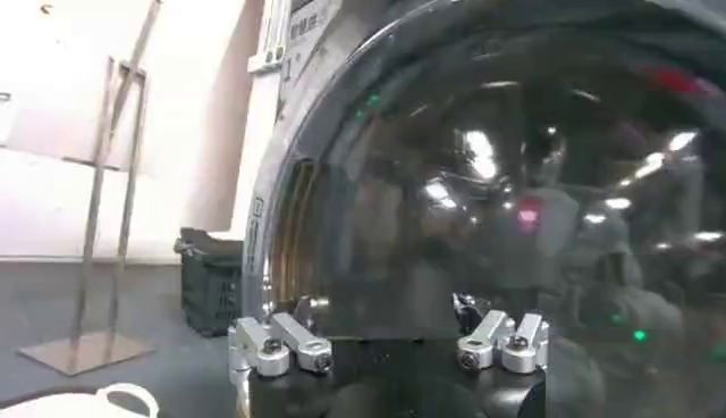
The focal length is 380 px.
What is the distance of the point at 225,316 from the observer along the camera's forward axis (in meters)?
1.72

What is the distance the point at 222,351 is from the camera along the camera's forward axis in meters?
1.57

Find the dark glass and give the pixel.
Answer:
(511, 193)

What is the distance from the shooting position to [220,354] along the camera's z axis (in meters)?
1.52
